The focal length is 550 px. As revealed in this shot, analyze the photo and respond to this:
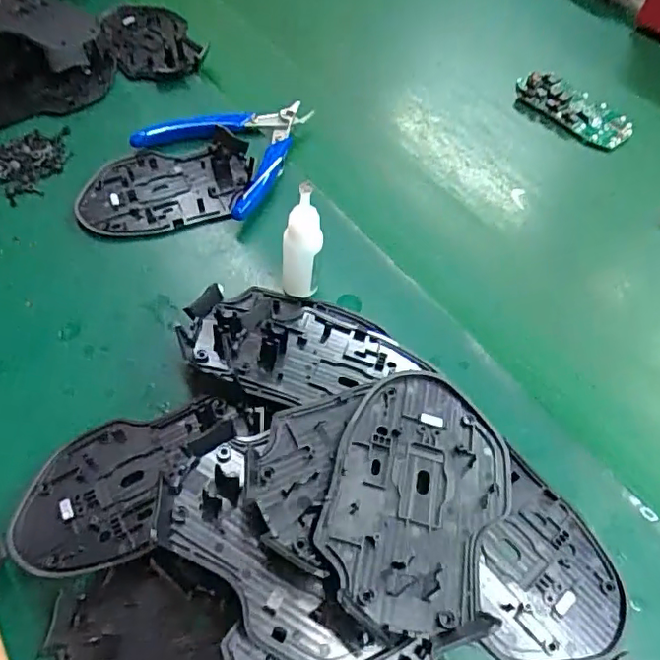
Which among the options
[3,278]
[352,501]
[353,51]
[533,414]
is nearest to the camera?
[352,501]

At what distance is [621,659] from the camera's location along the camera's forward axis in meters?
0.234

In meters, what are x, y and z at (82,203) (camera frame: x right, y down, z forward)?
(-0.166, -0.085, 0.371)

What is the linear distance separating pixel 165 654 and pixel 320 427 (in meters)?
0.115

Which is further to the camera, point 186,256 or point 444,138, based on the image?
point 444,138

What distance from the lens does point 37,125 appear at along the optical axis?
1.342ft

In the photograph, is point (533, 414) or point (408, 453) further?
point (533, 414)

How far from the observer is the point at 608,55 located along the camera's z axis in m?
0.551

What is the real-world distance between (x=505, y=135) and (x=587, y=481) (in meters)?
0.274

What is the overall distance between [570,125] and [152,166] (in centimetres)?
32.3

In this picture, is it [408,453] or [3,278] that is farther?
[3,278]

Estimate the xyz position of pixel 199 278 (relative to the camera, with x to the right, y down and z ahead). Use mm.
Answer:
(-81, -32, 346)

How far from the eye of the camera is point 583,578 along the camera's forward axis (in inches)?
9.89

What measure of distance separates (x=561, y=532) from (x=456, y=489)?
6.4 cm

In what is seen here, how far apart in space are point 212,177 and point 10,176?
13.9 cm

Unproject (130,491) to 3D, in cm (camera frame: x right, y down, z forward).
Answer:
(-9.3, 7.5, 25.7)

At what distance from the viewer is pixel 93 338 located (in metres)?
0.318

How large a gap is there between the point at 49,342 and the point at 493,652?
27.5 centimetres

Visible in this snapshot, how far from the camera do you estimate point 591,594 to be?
0.248m

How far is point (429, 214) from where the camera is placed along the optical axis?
1.281 ft

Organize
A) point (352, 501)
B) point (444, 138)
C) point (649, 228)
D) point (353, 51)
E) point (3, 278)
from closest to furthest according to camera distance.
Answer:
1. point (352, 501)
2. point (3, 278)
3. point (649, 228)
4. point (444, 138)
5. point (353, 51)

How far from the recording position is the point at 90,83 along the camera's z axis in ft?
1.410

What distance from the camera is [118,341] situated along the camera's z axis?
0.319 m
